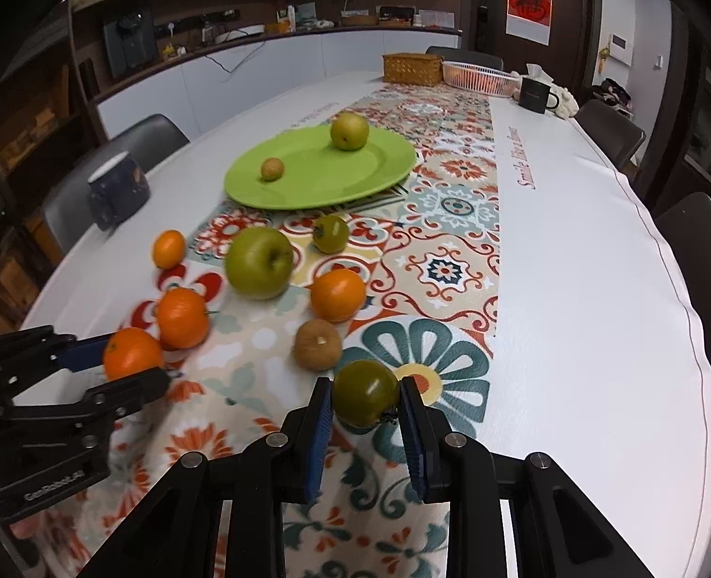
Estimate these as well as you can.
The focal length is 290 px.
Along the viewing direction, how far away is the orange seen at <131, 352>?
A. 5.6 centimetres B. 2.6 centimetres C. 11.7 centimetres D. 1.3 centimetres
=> C. 11.7 centimetres
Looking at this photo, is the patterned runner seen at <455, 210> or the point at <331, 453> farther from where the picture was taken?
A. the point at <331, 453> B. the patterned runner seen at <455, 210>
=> B. the patterned runner seen at <455, 210>
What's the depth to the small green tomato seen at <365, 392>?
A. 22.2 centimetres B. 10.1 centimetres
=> B. 10.1 centimetres
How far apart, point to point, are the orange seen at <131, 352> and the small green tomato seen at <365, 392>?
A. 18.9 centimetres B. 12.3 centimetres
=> B. 12.3 centimetres
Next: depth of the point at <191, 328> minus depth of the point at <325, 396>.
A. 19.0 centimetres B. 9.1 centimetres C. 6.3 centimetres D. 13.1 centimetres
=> C. 6.3 centimetres
